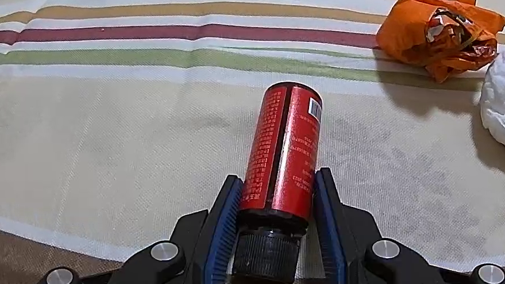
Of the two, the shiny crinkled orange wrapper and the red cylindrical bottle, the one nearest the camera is the red cylindrical bottle.
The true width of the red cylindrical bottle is 21 mm.
